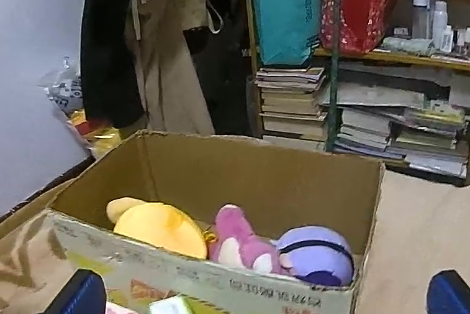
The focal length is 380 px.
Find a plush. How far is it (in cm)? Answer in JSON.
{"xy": [152, 222], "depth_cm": 31.5}
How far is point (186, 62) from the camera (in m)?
1.112
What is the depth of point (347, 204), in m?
0.335
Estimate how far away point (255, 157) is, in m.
0.346
